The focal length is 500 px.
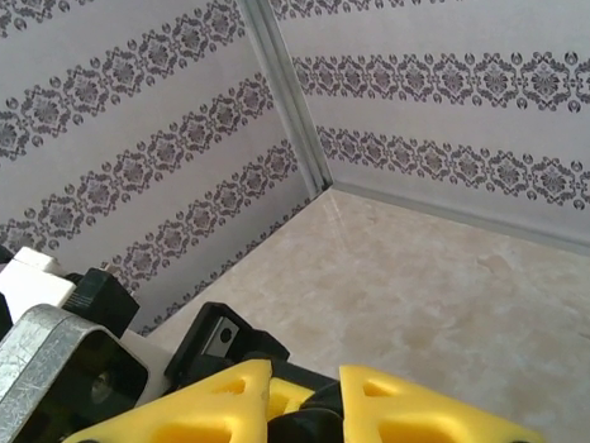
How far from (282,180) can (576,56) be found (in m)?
0.551

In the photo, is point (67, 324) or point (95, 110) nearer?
point (67, 324)

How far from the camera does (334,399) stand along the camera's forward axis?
91 mm

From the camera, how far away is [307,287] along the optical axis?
2.360 ft

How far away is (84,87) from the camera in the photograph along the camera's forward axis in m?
0.681

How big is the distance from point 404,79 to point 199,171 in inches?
14.19

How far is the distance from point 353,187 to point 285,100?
0.659ft

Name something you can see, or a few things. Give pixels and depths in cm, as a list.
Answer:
- metal frame post [269, 43]: 83.0 cm

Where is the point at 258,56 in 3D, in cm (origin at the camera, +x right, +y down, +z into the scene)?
(-6.1, -28.2, 84.0)

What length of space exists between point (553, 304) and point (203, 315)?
478mm

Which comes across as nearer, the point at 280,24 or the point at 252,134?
the point at 280,24

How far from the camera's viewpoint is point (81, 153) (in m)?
0.702

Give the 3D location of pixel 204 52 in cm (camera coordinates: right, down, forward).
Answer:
(-14.3, -26.7, 77.9)

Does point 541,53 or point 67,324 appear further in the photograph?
point 541,53

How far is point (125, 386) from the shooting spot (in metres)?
0.151

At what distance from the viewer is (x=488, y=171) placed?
2.209 ft

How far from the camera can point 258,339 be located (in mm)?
213

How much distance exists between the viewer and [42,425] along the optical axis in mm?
127
